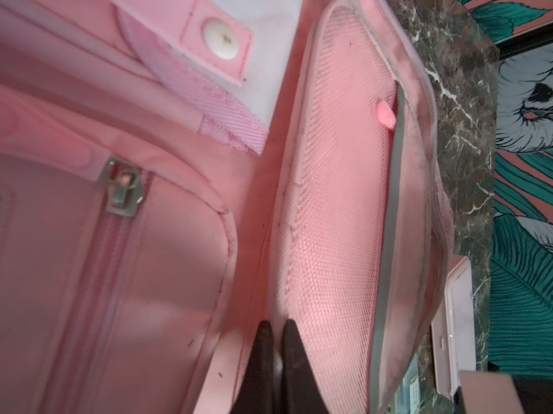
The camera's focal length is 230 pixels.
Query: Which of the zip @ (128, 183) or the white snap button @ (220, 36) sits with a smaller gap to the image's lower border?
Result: the zip
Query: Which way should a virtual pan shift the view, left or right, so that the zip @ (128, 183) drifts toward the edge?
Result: right
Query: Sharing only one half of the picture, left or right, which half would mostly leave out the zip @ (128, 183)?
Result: right
